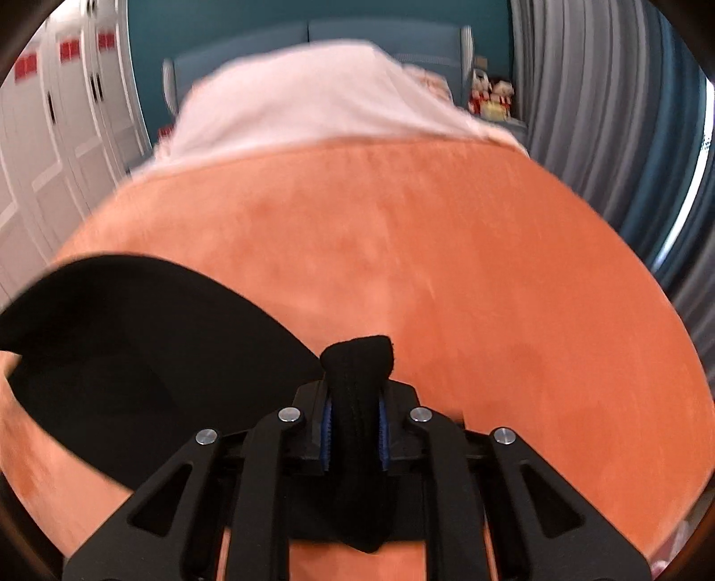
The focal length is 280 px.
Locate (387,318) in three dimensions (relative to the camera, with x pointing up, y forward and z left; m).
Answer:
(-0.033, 0.320, -0.037)

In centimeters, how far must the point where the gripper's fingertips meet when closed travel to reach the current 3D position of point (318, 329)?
19.1

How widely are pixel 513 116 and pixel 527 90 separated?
0.240 meters

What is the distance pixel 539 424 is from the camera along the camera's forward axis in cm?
20.7

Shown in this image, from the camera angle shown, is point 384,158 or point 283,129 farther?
point 283,129

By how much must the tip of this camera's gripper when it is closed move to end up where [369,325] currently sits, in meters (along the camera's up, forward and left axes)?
(-0.003, 0.185, -0.014)

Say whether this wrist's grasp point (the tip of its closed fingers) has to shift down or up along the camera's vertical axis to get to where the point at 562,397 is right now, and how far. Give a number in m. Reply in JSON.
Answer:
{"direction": "down", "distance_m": 0.080}

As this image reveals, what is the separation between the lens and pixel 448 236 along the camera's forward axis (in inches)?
16.74

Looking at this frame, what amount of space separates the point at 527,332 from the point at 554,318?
5.6 centimetres

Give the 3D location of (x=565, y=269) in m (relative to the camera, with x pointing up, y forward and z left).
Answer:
(0.036, 0.358, -0.348)

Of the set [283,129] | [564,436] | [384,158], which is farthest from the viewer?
[283,129]

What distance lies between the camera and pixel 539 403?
0.223 meters

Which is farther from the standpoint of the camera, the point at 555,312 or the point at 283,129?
the point at 283,129

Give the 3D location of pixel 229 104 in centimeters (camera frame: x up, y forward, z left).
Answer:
(69.3, 76.9, 47.4)

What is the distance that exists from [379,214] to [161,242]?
472mm

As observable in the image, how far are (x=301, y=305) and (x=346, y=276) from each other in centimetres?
7.5

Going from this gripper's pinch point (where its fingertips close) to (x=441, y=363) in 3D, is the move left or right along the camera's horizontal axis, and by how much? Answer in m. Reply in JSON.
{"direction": "right", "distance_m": 0.088}

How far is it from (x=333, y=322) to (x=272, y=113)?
0.812 meters

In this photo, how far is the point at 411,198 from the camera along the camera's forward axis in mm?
521

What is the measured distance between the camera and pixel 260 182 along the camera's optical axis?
25.09 inches

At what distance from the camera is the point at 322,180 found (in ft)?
1.984

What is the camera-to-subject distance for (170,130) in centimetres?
143.7

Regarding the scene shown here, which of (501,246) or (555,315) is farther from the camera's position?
(501,246)

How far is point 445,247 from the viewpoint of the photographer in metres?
0.406

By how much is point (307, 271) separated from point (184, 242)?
0.301 metres

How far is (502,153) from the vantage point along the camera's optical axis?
751mm

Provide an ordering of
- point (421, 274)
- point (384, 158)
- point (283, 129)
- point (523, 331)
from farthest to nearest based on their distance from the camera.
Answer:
point (283, 129) → point (384, 158) → point (421, 274) → point (523, 331)
